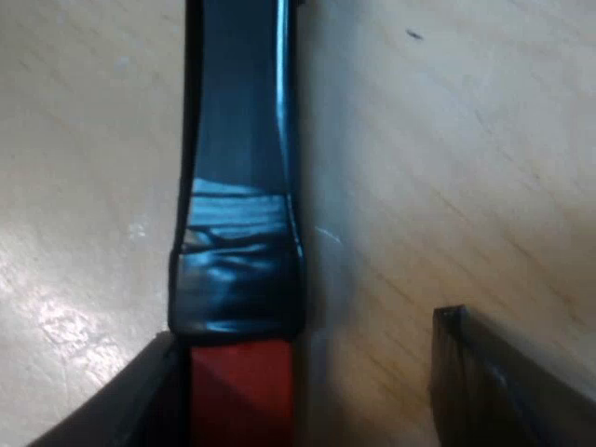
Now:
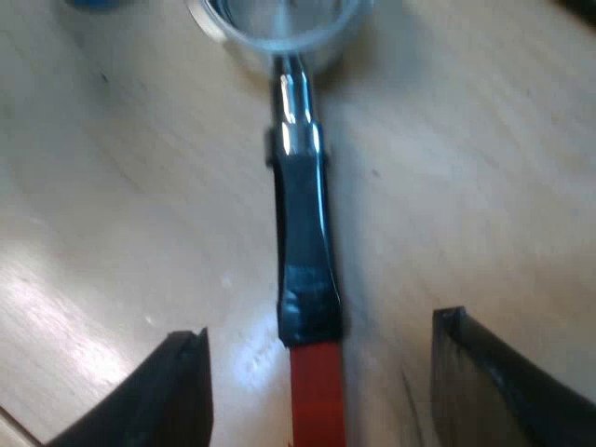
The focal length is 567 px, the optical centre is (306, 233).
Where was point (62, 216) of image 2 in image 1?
out of view
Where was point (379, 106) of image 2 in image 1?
out of view
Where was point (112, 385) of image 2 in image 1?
out of view
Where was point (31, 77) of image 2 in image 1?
out of view
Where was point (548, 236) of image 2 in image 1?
out of view
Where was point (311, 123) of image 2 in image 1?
out of view
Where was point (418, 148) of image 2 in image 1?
out of view
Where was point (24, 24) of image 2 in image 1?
out of view
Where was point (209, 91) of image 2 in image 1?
out of view
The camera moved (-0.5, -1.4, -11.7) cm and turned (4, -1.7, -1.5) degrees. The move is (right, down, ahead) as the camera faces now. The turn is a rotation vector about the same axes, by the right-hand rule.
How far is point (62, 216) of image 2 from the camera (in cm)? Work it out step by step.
Same point in image 1: out of view, so can't triangulate
Estimated depth ≈ 25.2 cm
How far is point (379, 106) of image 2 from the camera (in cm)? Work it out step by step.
Same point in image 1: out of view, so can't triangulate
Estimated depth ≈ 25.5 cm
